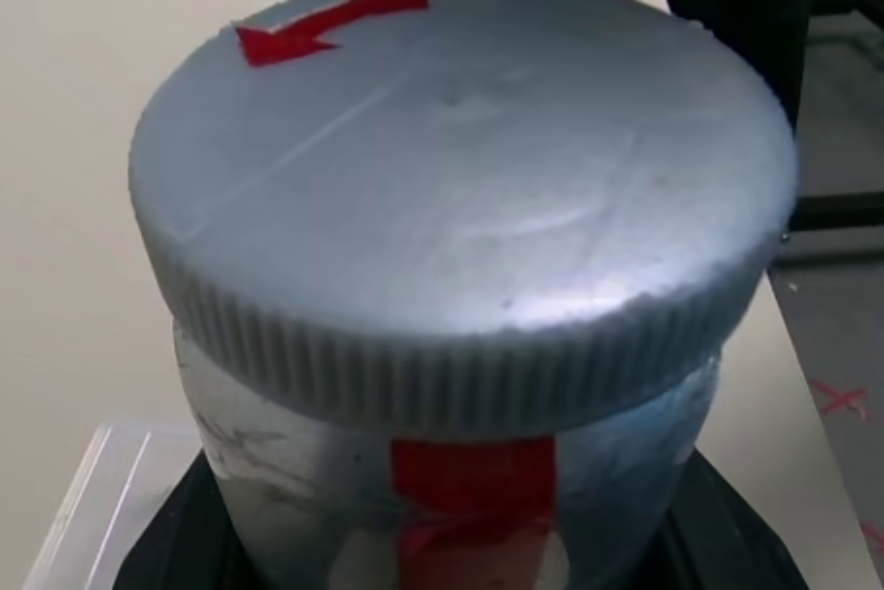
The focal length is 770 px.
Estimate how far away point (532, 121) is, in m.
0.062
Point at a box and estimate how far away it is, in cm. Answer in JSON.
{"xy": [88, 589], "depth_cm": 23.3}
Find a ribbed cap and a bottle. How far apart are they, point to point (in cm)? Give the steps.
Ribbed cap: at (464, 181), depth: about 5.8 cm
Bottle: at (464, 511), depth: about 6.4 cm
Offset across the image: about 2.6 cm
Depth offset = 6.4 - 5.8 = 0.6 cm
Total distance = sqrt(offset across the image^2 + depth offset^2) = sqrt(2.6^2 + 0.6^2) = 2.7 cm
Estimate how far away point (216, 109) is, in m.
0.066
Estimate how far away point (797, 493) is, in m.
0.276
